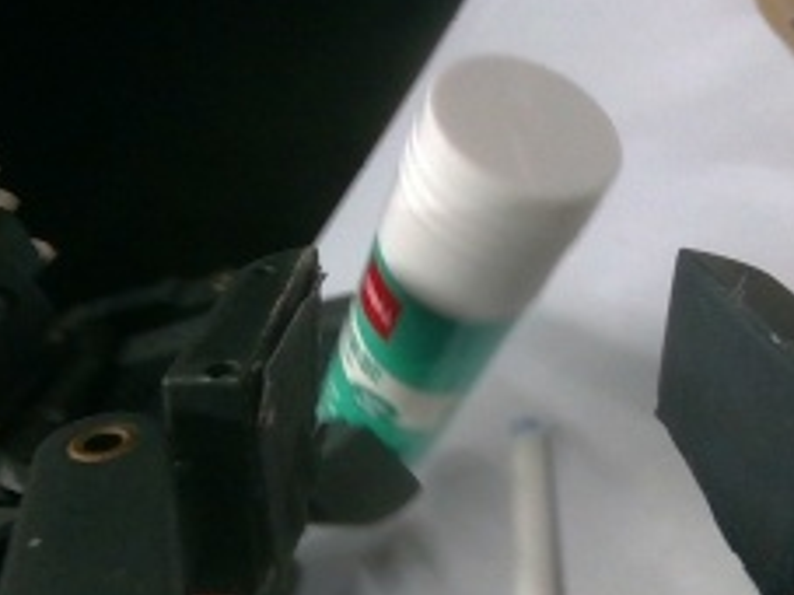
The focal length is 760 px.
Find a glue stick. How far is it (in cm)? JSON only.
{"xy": [508, 166], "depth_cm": 8.7}
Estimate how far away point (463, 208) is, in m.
0.089
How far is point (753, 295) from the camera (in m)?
0.085
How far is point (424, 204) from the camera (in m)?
0.093
